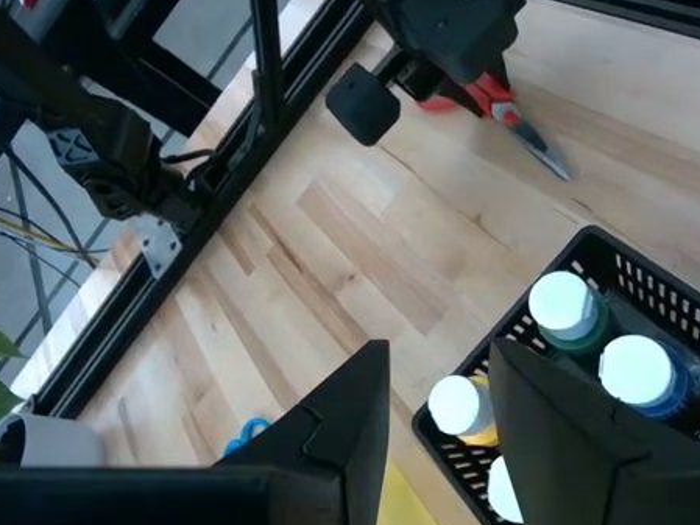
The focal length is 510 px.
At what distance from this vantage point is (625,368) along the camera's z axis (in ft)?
0.617

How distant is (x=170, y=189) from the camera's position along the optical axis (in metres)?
0.545

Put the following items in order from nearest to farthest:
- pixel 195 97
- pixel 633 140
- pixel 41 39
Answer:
pixel 633 140 < pixel 41 39 < pixel 195 97

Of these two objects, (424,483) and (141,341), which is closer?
(424,483)

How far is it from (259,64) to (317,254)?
0.204m

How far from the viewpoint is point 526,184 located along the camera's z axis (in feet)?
1.180

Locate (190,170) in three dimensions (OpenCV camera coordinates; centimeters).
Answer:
(-17.4, -10.1, 57.5)

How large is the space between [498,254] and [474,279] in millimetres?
24

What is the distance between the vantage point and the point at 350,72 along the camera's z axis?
37.0cm

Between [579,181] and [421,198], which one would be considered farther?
[421,198]

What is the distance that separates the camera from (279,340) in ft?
1.515

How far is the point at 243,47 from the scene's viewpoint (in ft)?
8.221

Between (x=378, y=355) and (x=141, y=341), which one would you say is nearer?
(x=378, y=355)

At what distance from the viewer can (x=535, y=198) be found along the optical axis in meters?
0.350

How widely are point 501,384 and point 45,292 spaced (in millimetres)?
3310

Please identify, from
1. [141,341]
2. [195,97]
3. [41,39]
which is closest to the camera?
[141,341]

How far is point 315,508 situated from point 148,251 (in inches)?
23.99

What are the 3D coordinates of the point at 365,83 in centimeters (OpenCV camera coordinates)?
(1.1, -12.4, 35.1)

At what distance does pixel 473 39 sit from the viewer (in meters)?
0.243

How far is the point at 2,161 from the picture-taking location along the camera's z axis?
927mm

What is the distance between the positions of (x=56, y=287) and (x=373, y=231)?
2.907 m

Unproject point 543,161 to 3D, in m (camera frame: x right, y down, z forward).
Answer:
(0.140, -0.073, 0.355)

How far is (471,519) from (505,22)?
0.933 feet
